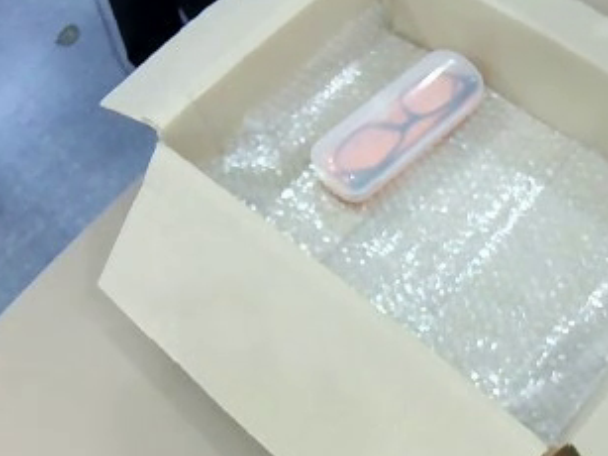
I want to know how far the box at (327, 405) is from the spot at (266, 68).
Just about 11.2 inches.

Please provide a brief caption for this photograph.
Glasses case on bubble wrap

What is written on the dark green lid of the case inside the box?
The lid is clear, not dark green.

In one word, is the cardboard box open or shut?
Open

